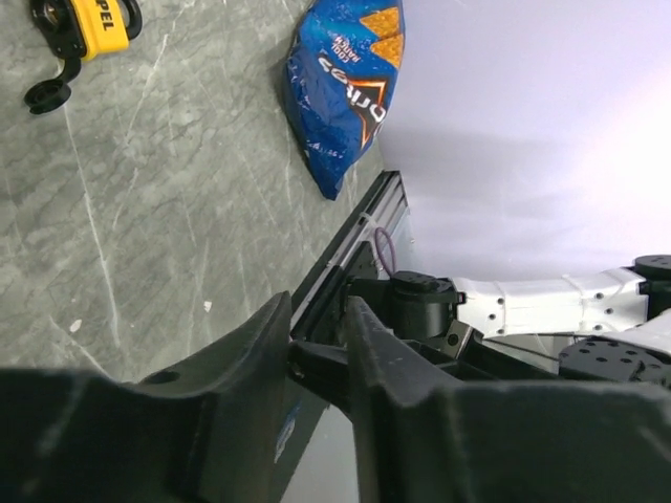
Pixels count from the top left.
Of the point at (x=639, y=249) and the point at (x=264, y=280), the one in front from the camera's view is the point at (x=264, y=280).
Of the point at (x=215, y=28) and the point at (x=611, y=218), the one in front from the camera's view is the point at (x=215, y=28).
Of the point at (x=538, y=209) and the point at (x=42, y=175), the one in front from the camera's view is the point at (x=42, y=175).
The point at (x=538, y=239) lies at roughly 28 inches from the camera.
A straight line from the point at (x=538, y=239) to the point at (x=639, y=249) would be 6 inches long.
